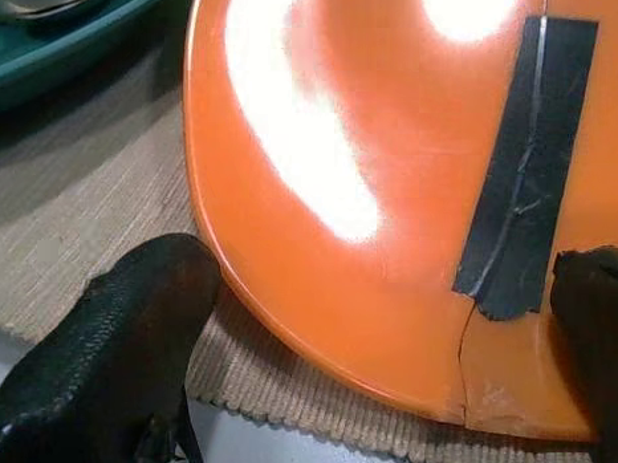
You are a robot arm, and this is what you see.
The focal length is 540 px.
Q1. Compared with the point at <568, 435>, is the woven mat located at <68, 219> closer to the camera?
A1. no

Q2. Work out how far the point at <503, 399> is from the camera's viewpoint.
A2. about 9.2 centimetres

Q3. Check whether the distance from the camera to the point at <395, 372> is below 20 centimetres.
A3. yes

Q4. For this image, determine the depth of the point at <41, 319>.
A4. about 12.1 centimetres

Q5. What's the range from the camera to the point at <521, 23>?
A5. about 12.7 centimetres

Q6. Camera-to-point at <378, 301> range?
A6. about 10.5 centimetres

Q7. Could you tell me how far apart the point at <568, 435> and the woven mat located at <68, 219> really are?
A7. about 12.2 centimetres

